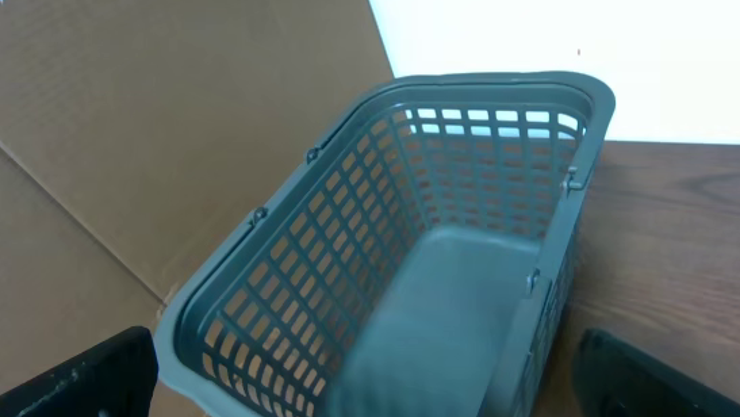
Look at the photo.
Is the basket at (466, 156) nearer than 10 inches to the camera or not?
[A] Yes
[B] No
B

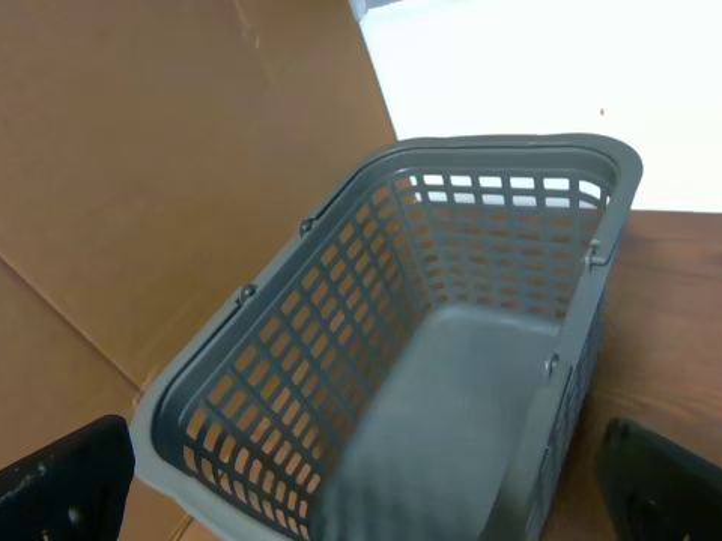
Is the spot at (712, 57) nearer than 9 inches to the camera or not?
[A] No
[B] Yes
A

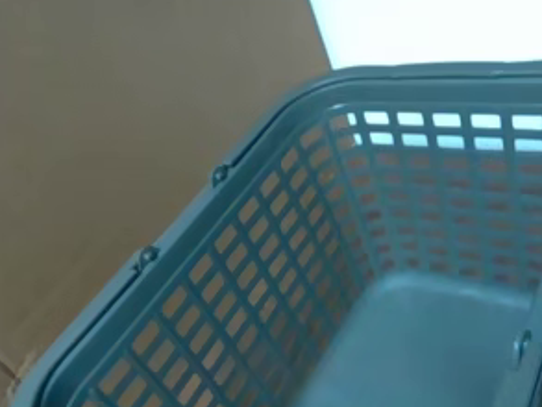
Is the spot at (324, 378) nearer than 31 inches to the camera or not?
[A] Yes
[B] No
A

